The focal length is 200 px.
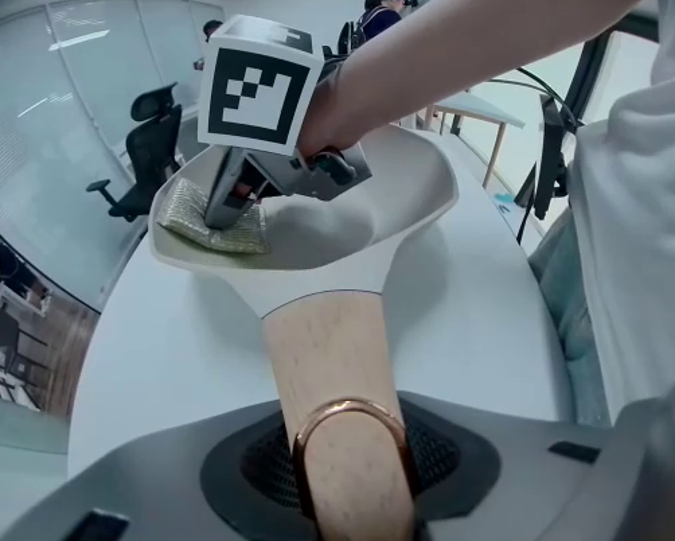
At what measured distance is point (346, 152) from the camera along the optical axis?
0.627 feet

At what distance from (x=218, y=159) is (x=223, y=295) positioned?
193 mm

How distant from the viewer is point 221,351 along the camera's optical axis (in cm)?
17.2

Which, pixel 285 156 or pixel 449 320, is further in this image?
pixel 449 320

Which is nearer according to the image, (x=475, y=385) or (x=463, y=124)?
(x=475, y=385)

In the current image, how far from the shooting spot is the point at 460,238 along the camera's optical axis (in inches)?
9.68

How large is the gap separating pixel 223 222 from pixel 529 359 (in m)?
0.354

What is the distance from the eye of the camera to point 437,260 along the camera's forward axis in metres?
0.225

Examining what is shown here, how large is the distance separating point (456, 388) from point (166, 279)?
1.176ft

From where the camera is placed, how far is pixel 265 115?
10.6 cm

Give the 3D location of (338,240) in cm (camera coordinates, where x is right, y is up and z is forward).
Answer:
(0.1, 3.7, 24.8)

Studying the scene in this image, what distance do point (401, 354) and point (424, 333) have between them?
0.031 m

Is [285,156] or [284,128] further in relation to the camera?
[285,156]

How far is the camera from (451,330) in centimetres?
17.3

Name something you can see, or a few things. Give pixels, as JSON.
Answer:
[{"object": "handle", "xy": [326, 355]}, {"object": "copper ring", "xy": [348, 407]}]

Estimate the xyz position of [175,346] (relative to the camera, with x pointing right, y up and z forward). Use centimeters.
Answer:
(-17.4, -7.6, 17.5)

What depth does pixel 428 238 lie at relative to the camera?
246 mm

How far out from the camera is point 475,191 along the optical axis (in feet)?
1.042
